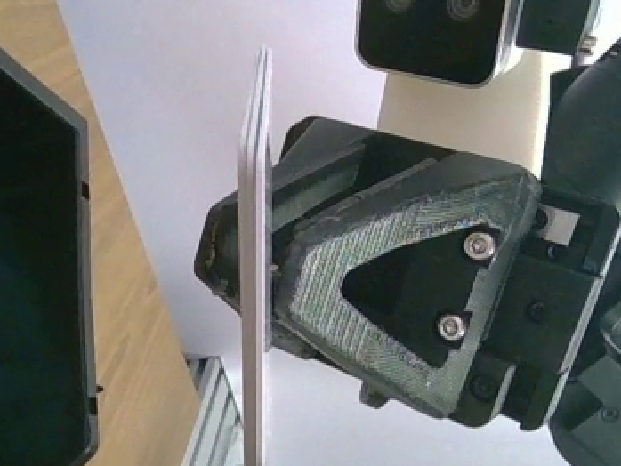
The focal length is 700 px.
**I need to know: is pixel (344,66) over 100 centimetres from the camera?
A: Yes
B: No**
B

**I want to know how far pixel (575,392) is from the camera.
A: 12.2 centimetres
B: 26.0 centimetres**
B

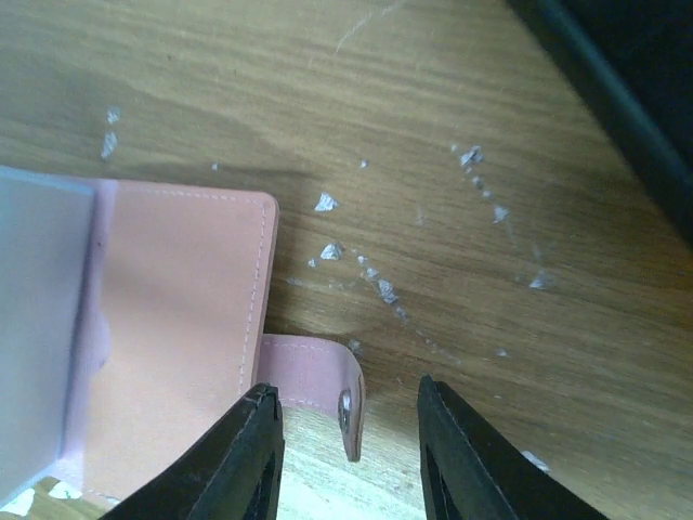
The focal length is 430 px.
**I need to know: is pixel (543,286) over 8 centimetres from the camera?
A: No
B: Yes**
B

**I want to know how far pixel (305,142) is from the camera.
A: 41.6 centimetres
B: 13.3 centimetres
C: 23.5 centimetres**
B

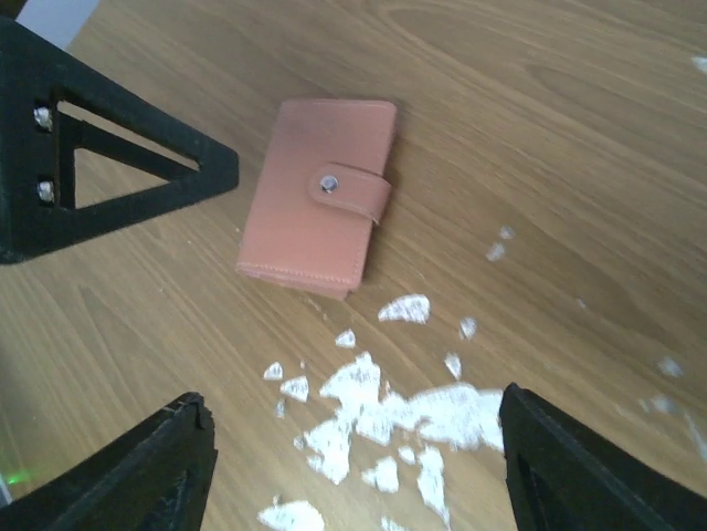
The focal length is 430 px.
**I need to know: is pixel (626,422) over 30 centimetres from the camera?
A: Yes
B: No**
B

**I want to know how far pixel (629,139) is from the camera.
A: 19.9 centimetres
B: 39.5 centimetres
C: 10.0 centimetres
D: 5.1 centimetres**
A

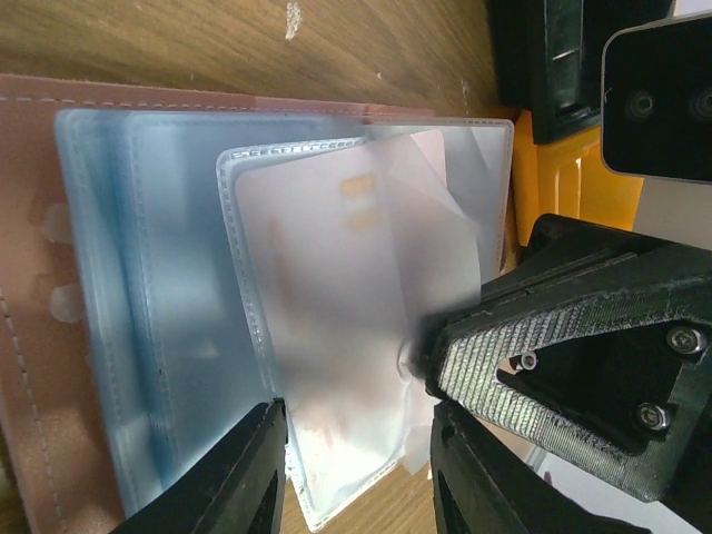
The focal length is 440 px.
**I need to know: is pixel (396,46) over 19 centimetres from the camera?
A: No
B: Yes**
A

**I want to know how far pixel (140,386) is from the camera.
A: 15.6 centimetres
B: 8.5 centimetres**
B

